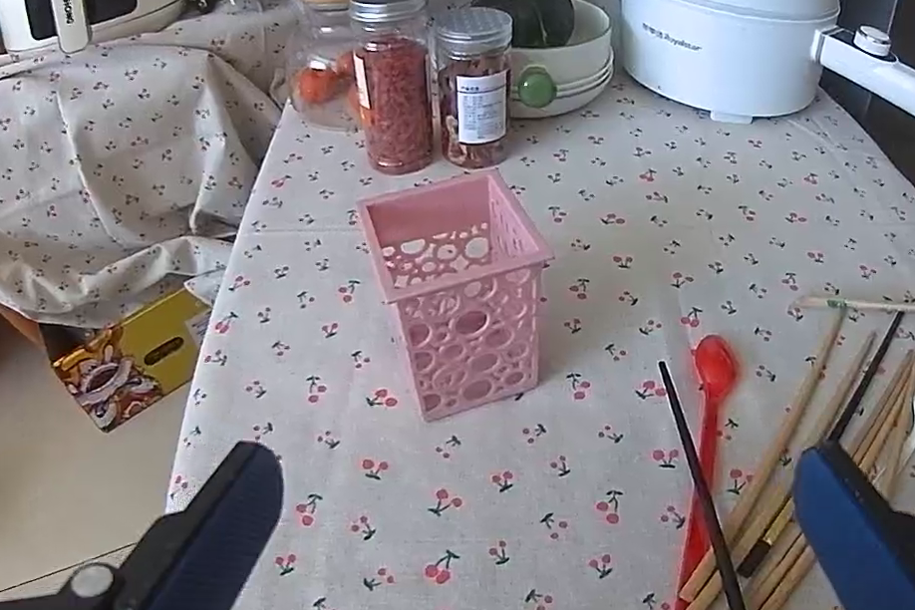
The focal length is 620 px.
Is the pink perforated utensil holder at <470, 330> positioned nearer to the camera than the white electric pot at <731, 2>, or farther away from it? Choose closer or farther.
[1] farther
[2] closer
=> [2] closer
What horizontal direction, left or right, takes the red spoon at <714, 357> to the squash at <542, 11> in this picture?
[1] right
[2] left
=> [2] left
What horizontal direction, left or right, takes the white electric pot at <731, 2> to the squash at <542, 11> in this picture?
[1] left
[2] right
=> [1] left
Is the pink perforated utensil holder at <470, 330> skinnier than 30 mm?
[1] Yes
[2] No
=> [2] No
Thinking about the red spoon at <714, 357>, would the squash at <542, 11> need to go farther away from the camera or closer to the camera to end up in the same spot?
[1] closer
[2] farther
=> [1] closer
Seen from the wrist camera, is moving the white electric pot at <731, 2> toward the pink perforated utensil holder at <470, 330> a move to the right or to the left?
[1] right
[2] left
=> [2] left
vertically in the picture, does the pink perforated utensil holder at <470, 330> go down or up to reach the white electric pot at <731, 2>?
[1] up
[2] down
=> [1] up
If the robot picked up the white electric pot at <731, 2> and carried it over to the red spoon at <714, 357>, would it move up or down in the image?
[1] down
[2] up
=> [1] down
